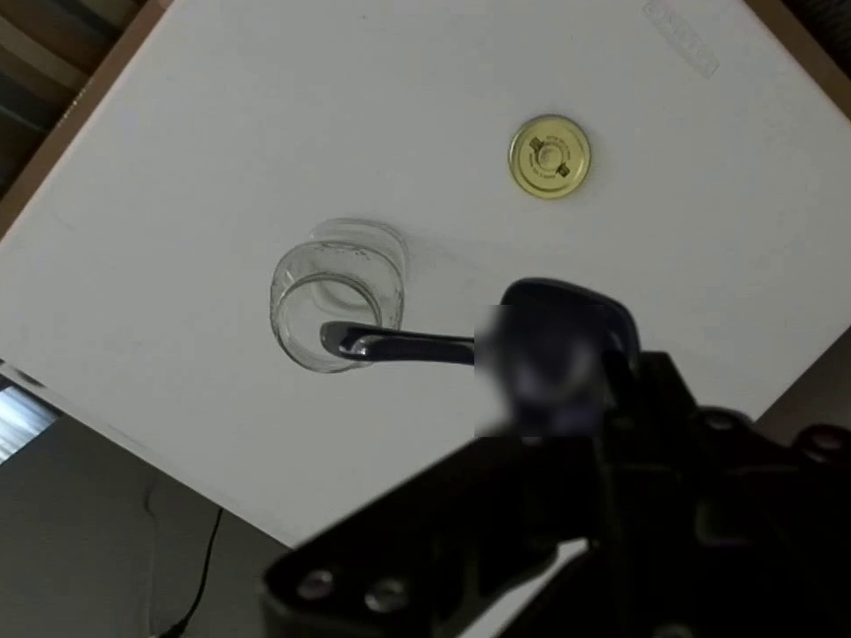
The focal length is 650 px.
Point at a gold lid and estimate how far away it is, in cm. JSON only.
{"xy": [550, 153], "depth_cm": 52.7}
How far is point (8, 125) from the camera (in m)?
0.525
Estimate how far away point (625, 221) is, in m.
0.558
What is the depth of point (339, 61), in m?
0.495
